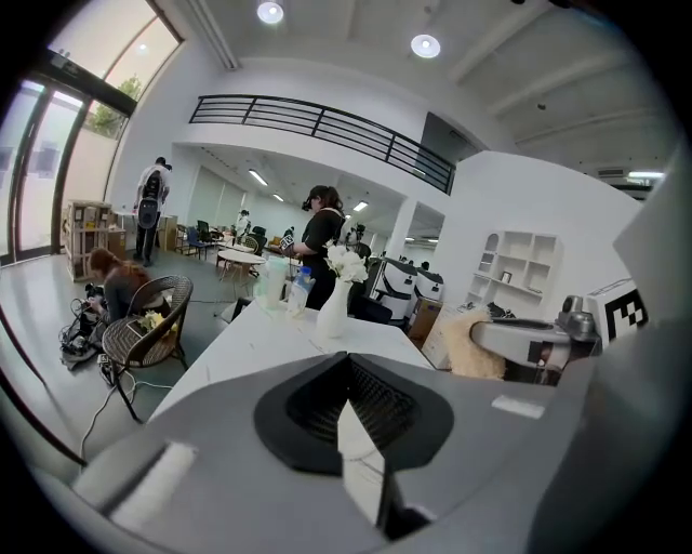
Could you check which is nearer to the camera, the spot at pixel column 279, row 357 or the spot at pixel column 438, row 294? the spot at pixel column 279, row 357
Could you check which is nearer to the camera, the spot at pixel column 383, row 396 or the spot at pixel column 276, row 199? the spot at pixel column 383, row 396
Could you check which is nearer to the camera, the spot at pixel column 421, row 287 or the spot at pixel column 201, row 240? the spot at pixel column 421, row 287
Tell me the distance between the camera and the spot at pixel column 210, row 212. 3.82 m
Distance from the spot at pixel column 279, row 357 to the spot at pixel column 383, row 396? 0.39 m
